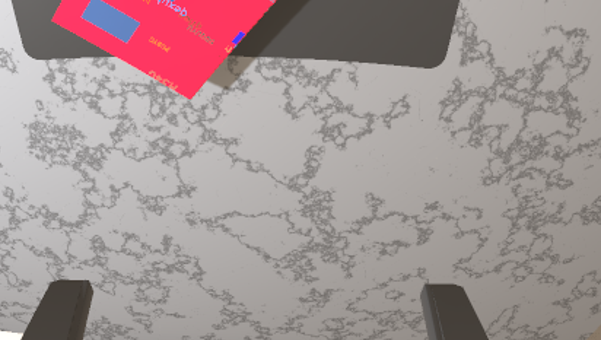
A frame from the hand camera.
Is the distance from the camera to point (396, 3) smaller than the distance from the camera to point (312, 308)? yes
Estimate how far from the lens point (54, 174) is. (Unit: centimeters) about 48.7 centimeters
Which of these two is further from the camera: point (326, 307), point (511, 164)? point (326, 307)
